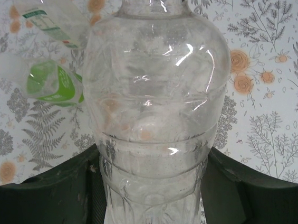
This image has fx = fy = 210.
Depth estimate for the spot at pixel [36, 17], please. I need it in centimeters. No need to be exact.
32 centimeters or so.
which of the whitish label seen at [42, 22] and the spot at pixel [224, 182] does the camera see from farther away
The whitish label seen at [42, 22] is further.
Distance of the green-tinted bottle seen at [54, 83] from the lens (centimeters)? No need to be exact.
Depth: 30 centimeters.
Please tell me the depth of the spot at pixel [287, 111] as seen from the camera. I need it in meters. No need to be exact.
The depth is 0.31 meters.
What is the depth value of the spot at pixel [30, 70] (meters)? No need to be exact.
Approximately 0.28 meters.
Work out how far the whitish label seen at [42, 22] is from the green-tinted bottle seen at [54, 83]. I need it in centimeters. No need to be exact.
Straight line: 11 centimeters.
